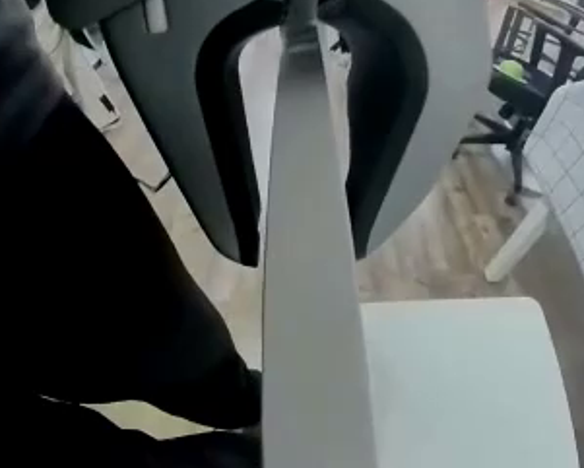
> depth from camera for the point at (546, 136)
60.3 cm.
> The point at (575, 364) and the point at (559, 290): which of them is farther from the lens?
I'd go with the point at (559, 290).
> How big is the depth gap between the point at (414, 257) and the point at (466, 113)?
Just about 93.6 cm.
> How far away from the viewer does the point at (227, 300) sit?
Depth: 99.9 cm.
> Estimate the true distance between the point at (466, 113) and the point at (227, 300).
~99.6 cm
